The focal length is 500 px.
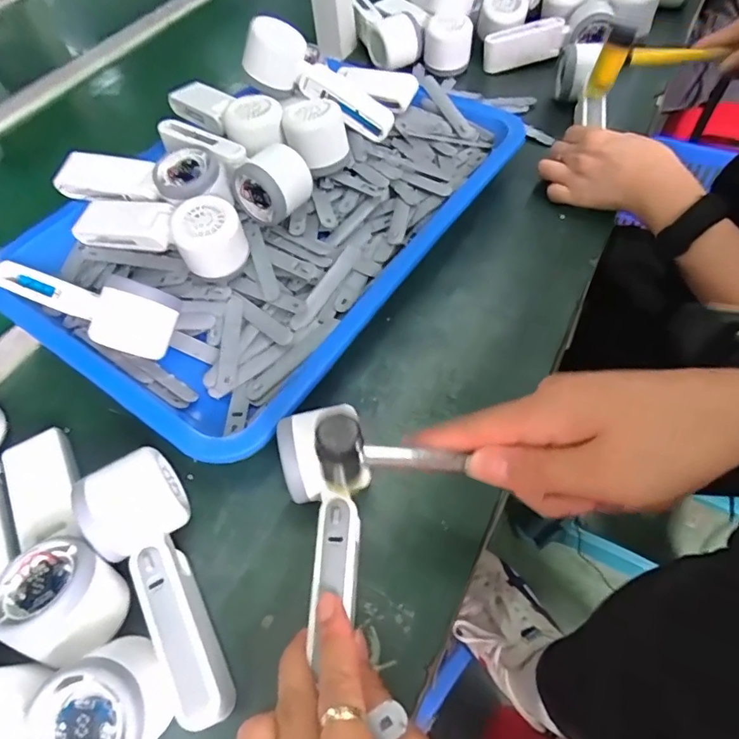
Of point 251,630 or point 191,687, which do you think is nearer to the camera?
point 191,687

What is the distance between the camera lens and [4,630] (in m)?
0.263

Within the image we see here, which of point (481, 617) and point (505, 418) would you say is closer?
point (505, 418)

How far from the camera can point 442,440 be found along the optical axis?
25.5 cm

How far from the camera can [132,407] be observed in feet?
1.185

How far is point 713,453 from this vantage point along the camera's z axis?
8.54 inches

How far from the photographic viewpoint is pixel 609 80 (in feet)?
1.661

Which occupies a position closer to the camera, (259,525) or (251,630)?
(251,630)

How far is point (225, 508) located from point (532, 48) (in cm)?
66.1

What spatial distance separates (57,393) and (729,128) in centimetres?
139.7

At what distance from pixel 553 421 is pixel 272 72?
0.478 metres

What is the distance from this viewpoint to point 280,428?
327mm

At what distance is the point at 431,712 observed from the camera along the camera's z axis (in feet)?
1.776

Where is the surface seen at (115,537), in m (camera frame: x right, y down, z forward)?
(-0.154, 0.102, 0.302)

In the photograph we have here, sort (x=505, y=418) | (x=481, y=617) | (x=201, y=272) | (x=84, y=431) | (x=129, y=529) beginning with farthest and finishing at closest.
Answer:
(x=481, y=617)
(x=201, y=272)
(x=84, y=431)
(x=129, y=529)
(x=505, y=418)

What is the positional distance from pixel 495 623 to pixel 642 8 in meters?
0.769

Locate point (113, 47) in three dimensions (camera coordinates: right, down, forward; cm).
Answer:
(-41.3, -52.0, 80.6)

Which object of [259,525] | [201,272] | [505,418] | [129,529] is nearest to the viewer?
[505,418]

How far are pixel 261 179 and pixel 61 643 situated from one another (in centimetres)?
36.4

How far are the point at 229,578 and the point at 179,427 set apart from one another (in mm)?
108

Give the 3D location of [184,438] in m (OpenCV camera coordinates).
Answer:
(-0.129, 0.048, 0.346)

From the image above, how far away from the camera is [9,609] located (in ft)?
0.897

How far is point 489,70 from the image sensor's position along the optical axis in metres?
0.650
